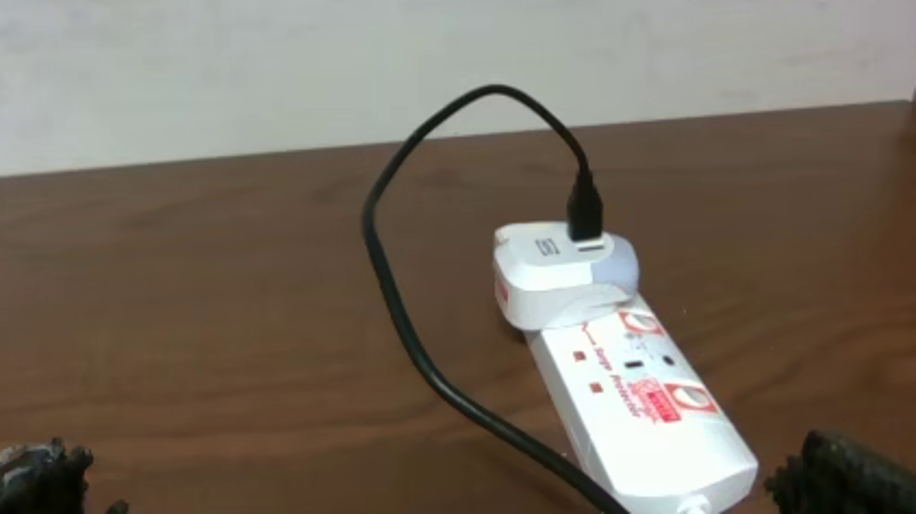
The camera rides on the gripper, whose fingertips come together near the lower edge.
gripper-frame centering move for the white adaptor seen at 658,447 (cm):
9.5 to the right; 11.7 down
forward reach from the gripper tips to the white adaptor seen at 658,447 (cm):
15.2
